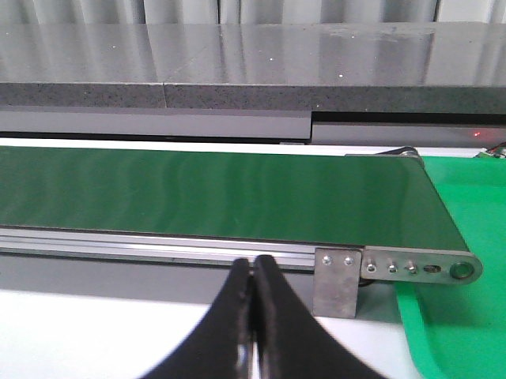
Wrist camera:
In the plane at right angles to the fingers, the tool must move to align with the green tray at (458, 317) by 0.16 meters to the right and 0.14 meters down.
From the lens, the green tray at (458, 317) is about 0.31 meters away.
